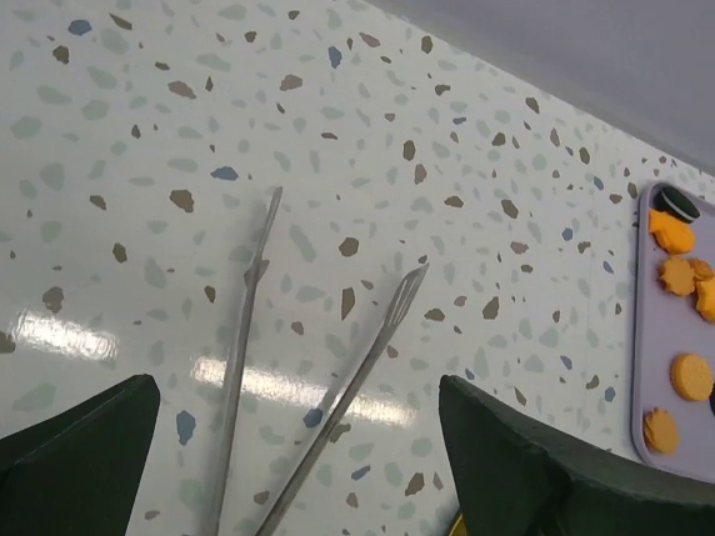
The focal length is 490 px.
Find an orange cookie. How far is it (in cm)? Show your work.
Pixel: (678, 275)
Endpoints: (676, 256), (676, 294)
Size in pixels = 294 - 256 = 38 px
Physical size ~ 4.1 cm
Depth = focal length * physical size / size in pixels = 490 * 4.1 / 38 = 52.9 cm
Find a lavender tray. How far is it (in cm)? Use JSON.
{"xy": [669, 325], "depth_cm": 49.5}
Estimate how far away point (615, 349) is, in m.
0.467
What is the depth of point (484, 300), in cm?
42.3
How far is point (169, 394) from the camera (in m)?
0.319
